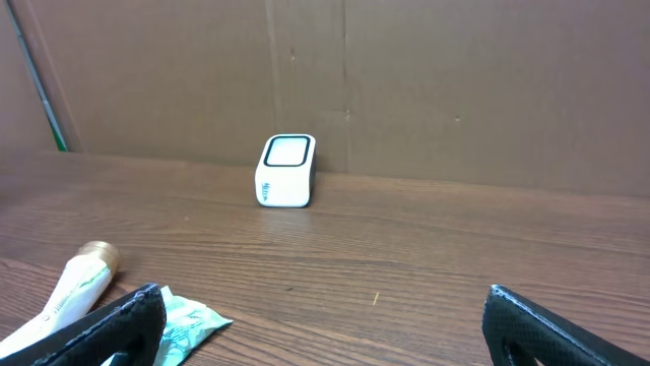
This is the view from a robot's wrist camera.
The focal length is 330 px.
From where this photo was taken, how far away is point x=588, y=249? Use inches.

15.9

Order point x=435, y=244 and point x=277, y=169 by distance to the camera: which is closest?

point x=435, y=244

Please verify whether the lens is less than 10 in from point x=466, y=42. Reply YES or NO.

NO

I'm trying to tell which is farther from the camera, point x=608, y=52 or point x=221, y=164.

point x=221, y=164

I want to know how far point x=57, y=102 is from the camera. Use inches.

35.9

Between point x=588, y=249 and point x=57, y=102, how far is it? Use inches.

48.1

